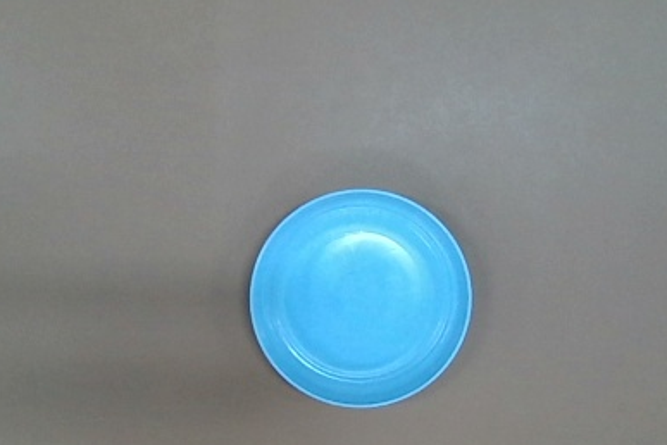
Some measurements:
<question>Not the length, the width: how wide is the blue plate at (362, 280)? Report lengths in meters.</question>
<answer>I'd put it at 0.197 meters.</answer>
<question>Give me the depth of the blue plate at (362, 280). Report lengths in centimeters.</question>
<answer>About 61.1 centimeters from the camera.</answer>
